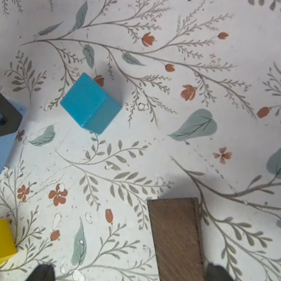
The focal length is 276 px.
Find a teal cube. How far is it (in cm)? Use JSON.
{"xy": [90, 104], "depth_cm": 19.9}
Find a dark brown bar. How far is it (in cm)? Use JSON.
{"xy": [178, 247], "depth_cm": 17.3}
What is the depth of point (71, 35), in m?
0.256
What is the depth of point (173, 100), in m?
0.209
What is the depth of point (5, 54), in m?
0.280
